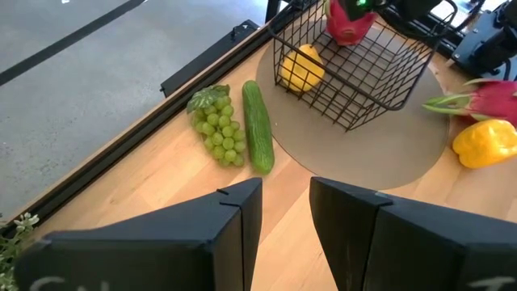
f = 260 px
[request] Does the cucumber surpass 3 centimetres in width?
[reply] yes
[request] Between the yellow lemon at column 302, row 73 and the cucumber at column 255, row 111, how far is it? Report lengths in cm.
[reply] 10.4 centimetres
